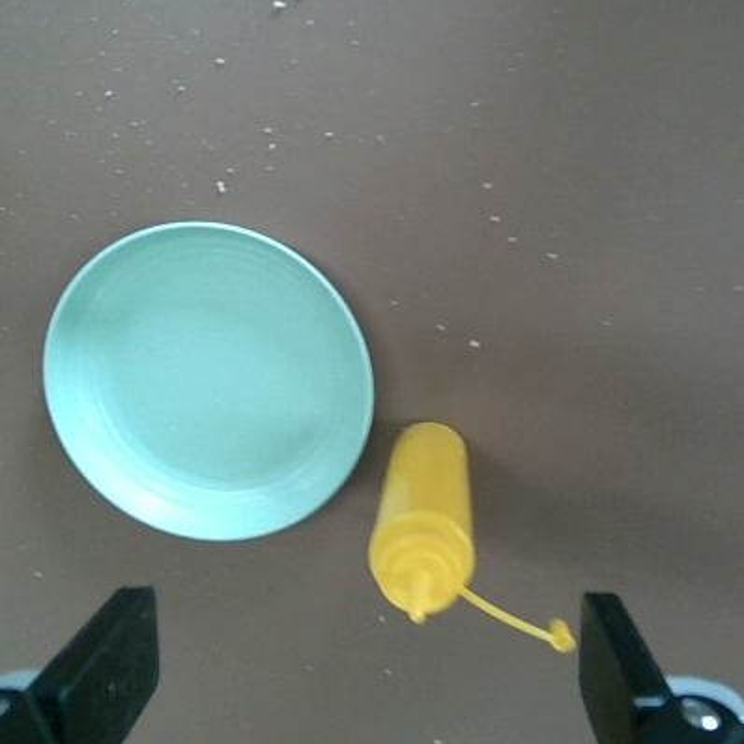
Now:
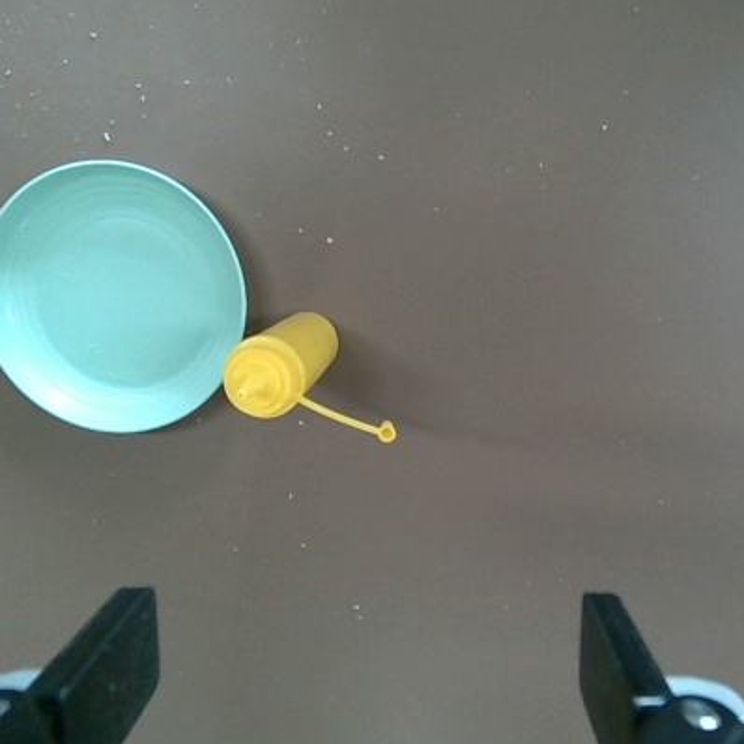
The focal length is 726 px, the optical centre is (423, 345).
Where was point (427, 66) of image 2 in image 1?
[625, 153]
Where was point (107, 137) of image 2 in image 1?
[221, 187]
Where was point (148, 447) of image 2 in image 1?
[225, 549]
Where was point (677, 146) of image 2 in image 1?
out of view
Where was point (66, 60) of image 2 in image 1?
[182, 87]
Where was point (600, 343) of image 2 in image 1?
out of view
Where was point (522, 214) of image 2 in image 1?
[706, 341]
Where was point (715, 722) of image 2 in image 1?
on the gripper
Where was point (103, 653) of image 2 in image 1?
on the gripper
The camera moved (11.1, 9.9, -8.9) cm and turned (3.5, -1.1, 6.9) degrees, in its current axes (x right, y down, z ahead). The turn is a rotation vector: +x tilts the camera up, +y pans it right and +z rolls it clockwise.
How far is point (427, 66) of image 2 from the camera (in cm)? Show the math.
In image 1: (625, 153)
Lens distortion: small
Without the rotation = (625, 153) rotated by (-3.5, 1.1, -6.9) degrees = (615, 175)
Parallax in x = 615 − 427 = 188 px
Pixels from centre = 615 − 423 = 192 px
Depth = (focal length × move right − pixels from centre × move ahead) ÷ parallax = (726 × 11.1 − 192 × (-8.9)) ÷ 188 = (8058.6 − (-1708.8)) ÷ 188 = 9767.4 ÷ 188 = 52.0 cm
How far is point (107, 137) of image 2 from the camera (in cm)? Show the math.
In image 1: (221, 187)
Lens distortion: small
Without the rotation = (221, 187) rotated by (-3.5, 1.1, -6.9) degrees = (223, 258)
Parallax in y = 258 − 137 = 121 px
Pixels from centre = 258 − 345 = -87 px
Depth = (focal length × move down − pixels from centre × move ahead) ÷ parallax = (726 × 9.9 − (-87) × (-8.9)) ÷ 121 = (7187.4 − 774.3) ÷ 121 = 6413.1 ÷ 121 = 53.0 cm
